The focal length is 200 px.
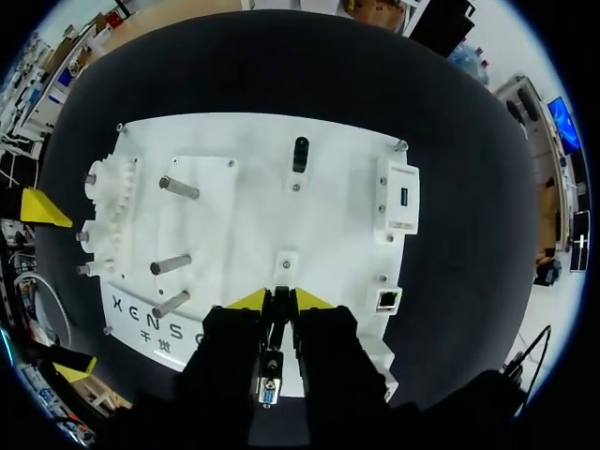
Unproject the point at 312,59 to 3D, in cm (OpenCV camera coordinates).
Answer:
(2.4, -16.5, 15.4)

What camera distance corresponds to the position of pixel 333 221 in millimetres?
140

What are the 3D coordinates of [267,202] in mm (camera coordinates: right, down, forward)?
(-16, -13, 141)

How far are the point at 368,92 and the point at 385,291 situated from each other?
177 mm

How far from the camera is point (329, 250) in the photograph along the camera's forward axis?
0.139 metres

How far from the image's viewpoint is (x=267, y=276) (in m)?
0.139

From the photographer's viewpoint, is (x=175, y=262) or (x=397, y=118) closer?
(x=175, y=262)

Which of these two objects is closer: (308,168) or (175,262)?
(175,262)

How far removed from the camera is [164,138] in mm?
144

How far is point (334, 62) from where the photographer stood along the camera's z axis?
0.153 m

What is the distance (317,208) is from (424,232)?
0.100m

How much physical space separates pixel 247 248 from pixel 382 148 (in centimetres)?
13.2

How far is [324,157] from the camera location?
5.61 inches

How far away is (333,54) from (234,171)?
0.547 ft

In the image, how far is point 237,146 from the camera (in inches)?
5.65

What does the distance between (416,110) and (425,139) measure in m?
0.035

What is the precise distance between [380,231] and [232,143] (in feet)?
0.425

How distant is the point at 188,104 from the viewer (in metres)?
0.152

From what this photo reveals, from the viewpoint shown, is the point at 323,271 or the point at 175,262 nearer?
the point at 175,262

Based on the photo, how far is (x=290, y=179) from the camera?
141 millimetres

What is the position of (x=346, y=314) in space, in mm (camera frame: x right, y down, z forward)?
(23, 38, 71)
